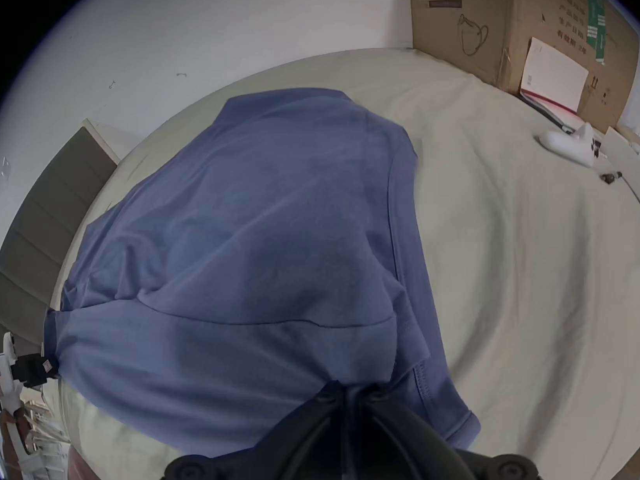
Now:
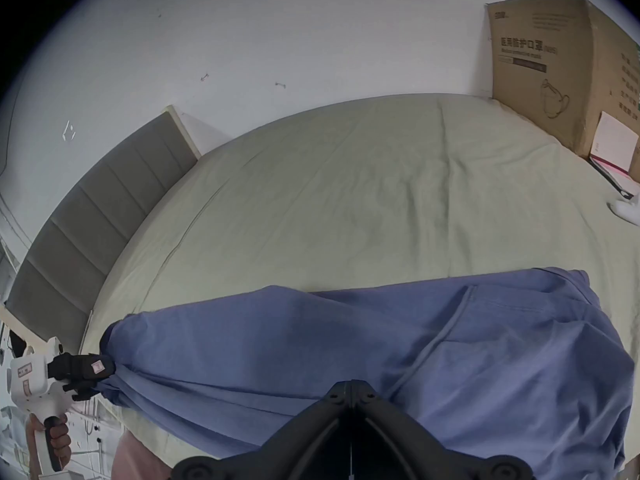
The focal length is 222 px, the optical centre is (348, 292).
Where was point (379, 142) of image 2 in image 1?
hidden
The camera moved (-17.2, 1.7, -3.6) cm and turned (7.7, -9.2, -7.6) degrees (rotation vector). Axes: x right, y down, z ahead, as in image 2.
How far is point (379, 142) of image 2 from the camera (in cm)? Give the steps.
Match in image 1: hidden, so can't triangulate
Depth ≈ 37.6 cm
